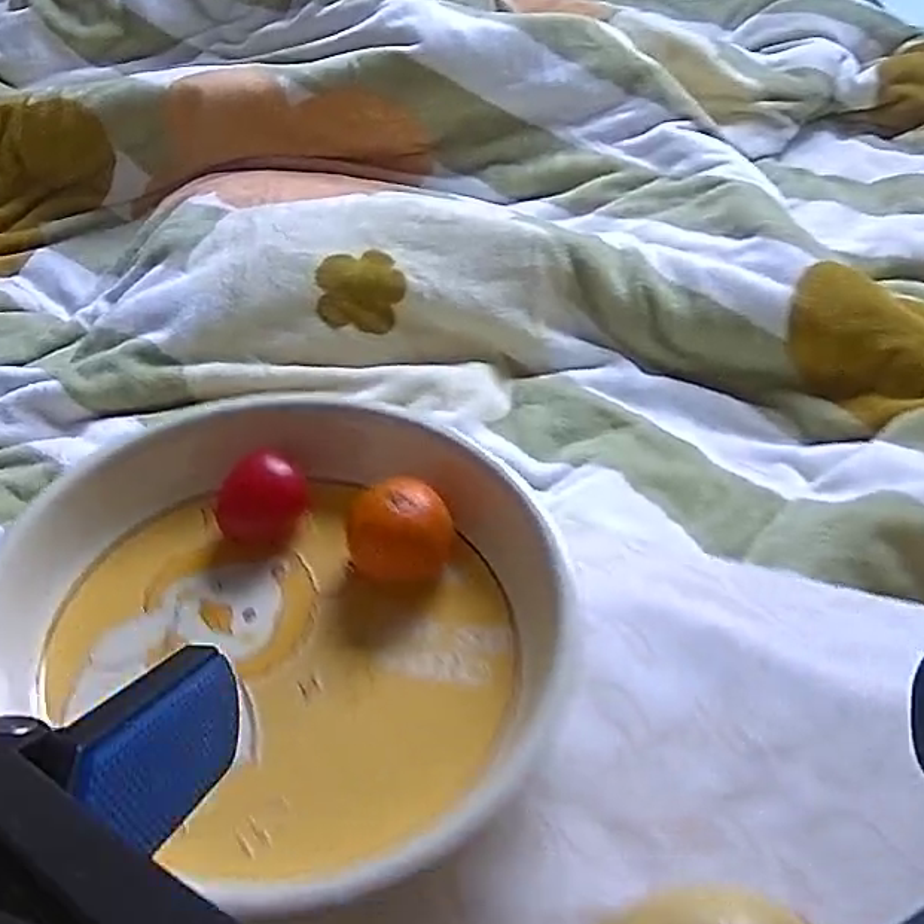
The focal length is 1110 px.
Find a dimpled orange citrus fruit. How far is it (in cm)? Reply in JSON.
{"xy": [399, 525], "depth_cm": 34.7}
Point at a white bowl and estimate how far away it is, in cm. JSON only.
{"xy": [101, 499], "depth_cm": 36.1}
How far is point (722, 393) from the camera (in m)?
0.718
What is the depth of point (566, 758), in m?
0.318
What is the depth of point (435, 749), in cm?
31.2
